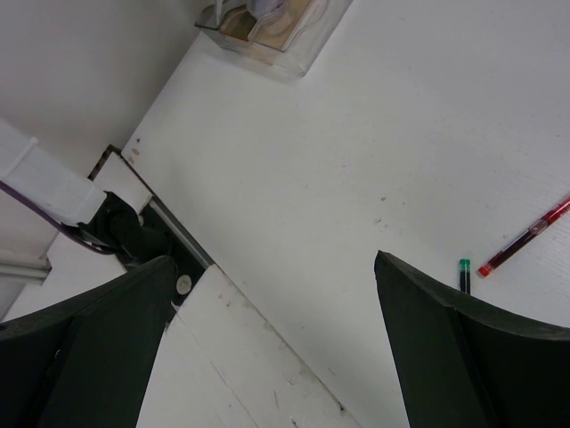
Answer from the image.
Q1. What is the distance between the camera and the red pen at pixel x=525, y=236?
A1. about 32.7 cm

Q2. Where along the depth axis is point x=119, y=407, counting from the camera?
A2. about 9.9 cm

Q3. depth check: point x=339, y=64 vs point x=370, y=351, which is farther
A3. point x=339, y=64

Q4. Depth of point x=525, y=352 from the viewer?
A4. about 5.5 cm

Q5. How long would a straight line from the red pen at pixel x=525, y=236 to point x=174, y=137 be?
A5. about 56.1 cm

